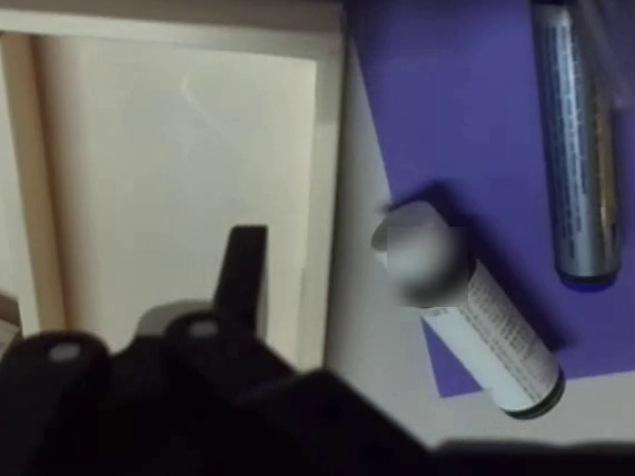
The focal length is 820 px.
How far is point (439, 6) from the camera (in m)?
0.21
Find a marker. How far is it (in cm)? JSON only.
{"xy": [582, 160], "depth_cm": 22.2}
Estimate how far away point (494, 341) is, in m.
0.24
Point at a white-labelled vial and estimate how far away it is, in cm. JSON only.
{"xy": [495, 343], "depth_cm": 24.1}
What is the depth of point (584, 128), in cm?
21.8
